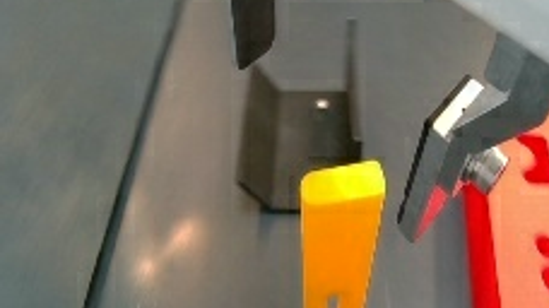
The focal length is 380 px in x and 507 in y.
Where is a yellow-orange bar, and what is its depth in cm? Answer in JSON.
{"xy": [340, 205], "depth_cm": 17.5}
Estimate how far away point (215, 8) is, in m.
0.501
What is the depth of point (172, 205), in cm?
35.9
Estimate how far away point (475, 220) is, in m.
0.317
